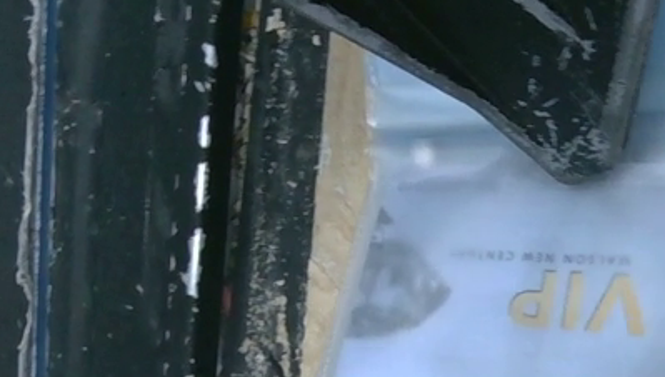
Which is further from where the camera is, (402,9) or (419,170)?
(419,170)

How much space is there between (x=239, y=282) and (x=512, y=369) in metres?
0.089

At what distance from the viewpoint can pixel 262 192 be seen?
20.5 centimetres

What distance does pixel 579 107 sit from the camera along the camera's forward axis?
0.122 metres

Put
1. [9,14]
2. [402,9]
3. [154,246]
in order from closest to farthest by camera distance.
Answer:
[402,9] → [154,246] → [9,14]

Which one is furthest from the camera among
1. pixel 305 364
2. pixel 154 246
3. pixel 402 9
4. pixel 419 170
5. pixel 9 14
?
pixel 9 14

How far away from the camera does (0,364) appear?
253 mm

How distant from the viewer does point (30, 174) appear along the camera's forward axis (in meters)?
0.243

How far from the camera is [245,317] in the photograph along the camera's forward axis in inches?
8.24

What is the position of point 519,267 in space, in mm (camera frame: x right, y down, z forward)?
(40, 17, 151)

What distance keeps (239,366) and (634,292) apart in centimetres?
11.8

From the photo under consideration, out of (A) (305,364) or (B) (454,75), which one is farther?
(A) (305,364)

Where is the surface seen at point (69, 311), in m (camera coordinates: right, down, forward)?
(-0.080, 0.038, 0.237)

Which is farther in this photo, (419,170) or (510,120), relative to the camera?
(419,170)

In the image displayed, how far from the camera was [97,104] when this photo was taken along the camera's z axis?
229mm

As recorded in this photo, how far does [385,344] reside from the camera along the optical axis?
0.171 metres

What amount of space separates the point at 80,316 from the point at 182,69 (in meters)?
0.083

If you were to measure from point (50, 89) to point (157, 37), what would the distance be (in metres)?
0.043

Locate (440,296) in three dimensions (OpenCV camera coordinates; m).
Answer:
(0.025, 0.024, 0.163)

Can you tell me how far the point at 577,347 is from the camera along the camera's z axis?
5.57 inches

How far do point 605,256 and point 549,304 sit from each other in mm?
16

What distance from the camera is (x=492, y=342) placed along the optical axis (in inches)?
6.03

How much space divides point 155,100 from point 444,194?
94 mm
